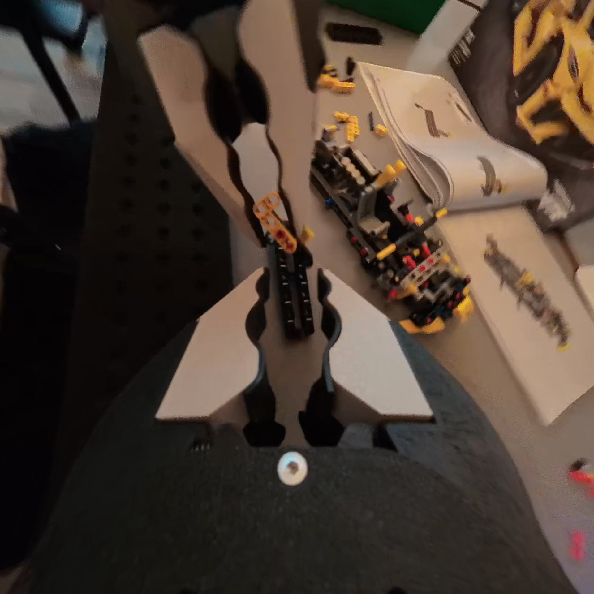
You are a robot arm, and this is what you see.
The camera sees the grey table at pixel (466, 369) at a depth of twenty-five centimetres.
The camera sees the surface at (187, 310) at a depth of seventeen centimetres.
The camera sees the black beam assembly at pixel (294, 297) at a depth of twenty-two centimetres.
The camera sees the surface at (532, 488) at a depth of twenty-three centimetres.
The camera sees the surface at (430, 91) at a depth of forty-one centimetres.
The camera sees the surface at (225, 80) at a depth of thirteen centimetres.
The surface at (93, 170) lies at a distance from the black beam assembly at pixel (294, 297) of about eighteen centimetres.
